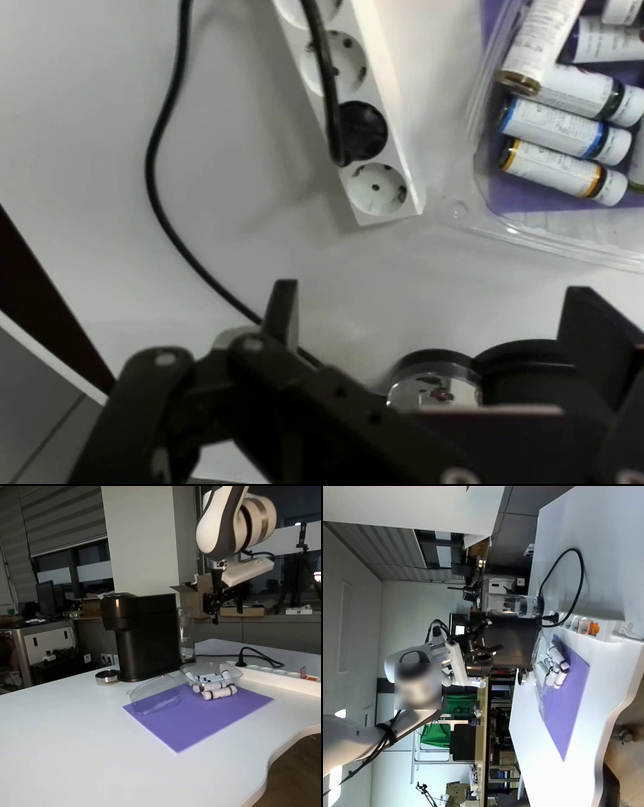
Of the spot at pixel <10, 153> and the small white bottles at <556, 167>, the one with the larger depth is the spot at pixel <10, 153>.
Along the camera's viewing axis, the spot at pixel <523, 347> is 41.5 cm out.
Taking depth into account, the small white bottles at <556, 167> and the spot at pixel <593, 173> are 2.2 cm apart.
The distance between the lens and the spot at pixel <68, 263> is 51.4 cm.
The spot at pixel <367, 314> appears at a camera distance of 44.8 cm.
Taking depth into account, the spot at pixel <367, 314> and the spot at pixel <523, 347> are 13.8 cm apart.
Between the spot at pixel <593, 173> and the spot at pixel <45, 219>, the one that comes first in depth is the spot at pixel <593, 173>.
